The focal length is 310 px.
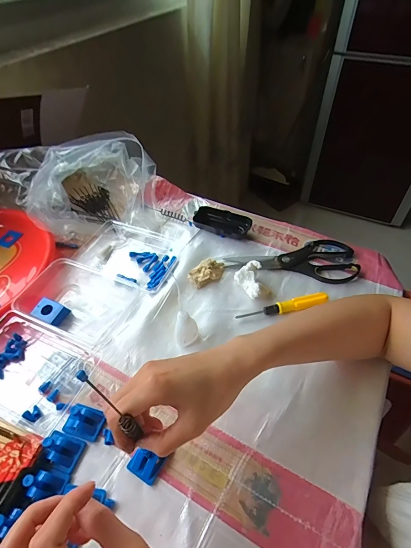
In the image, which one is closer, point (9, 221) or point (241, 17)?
point (9, 221)

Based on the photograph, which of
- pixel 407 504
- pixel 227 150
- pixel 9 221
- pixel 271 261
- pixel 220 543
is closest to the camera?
pixel 220 543

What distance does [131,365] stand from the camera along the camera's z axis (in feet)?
1.409

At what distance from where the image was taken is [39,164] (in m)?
0.591

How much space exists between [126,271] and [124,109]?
1.244 meters

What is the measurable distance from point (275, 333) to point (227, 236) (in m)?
0.288

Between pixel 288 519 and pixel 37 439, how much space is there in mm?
280

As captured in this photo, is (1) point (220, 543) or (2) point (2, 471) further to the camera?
(2) point (2, 471)

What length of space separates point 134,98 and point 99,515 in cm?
159.3

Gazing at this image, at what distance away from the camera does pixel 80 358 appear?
0.434 m

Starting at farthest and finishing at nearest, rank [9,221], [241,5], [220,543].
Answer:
[241,5], [9,221], [220,543]

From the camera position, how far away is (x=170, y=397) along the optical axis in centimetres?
26.1

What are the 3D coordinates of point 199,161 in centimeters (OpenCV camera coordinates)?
(-3.0, -59.1, 164.9)

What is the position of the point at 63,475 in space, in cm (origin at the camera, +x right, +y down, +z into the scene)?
(-15.4, 21.9, 34.1)

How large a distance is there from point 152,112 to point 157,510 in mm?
1555

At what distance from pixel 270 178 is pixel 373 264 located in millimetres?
1599

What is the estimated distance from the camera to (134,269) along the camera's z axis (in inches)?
21.92

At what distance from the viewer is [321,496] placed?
0.324 m

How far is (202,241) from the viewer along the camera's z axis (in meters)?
0.595

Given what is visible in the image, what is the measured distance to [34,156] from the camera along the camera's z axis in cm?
59.7

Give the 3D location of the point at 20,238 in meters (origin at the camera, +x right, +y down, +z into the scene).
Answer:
(-0.358, -0.069, 0.608)

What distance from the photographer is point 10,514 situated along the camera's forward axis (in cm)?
30.8
